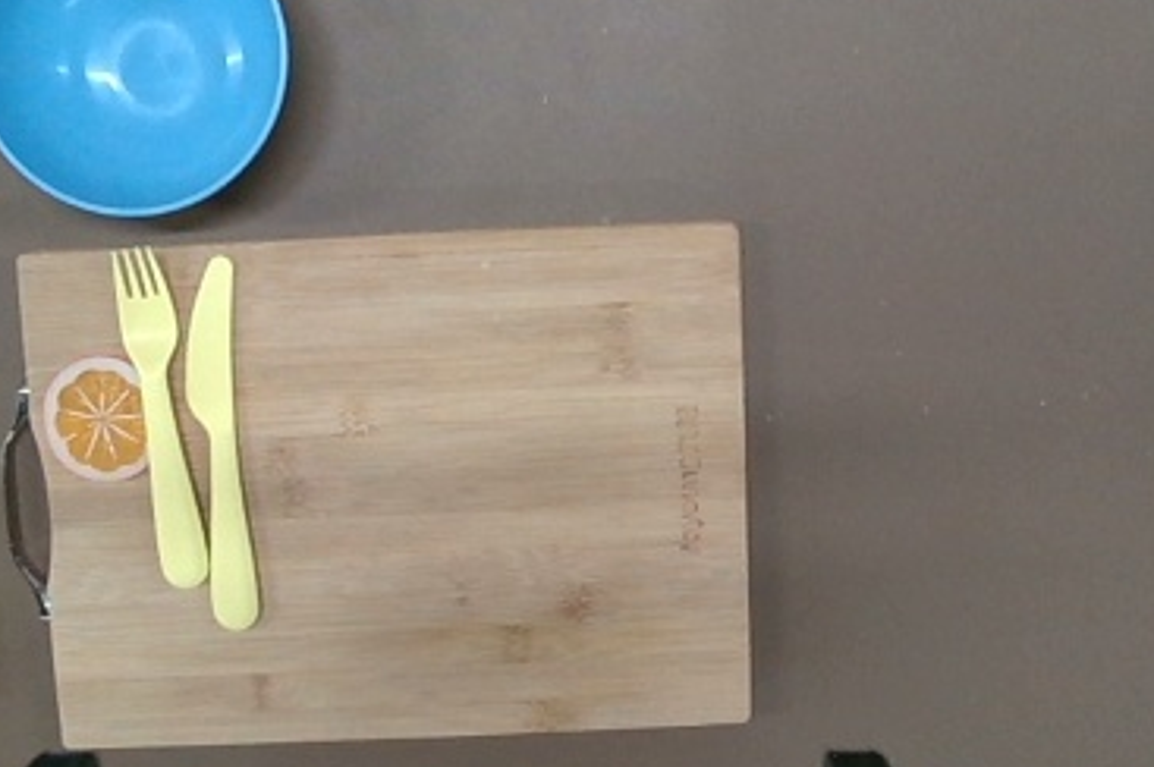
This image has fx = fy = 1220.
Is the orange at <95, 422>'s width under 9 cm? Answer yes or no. yes
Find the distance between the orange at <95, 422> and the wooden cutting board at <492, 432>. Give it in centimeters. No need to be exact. 18 cm
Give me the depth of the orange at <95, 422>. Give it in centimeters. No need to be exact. 56 cm
